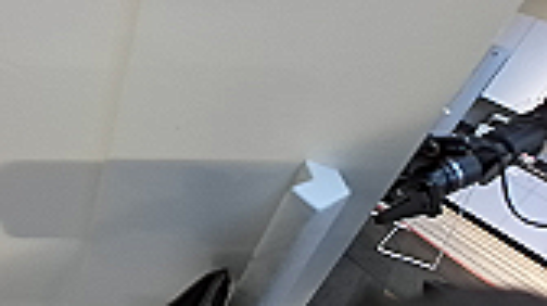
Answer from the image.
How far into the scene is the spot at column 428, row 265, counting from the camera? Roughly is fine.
245 centimeters.
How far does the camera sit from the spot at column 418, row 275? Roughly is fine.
225 centimeters.
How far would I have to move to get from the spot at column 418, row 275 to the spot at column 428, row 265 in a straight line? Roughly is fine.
27 centimeters.
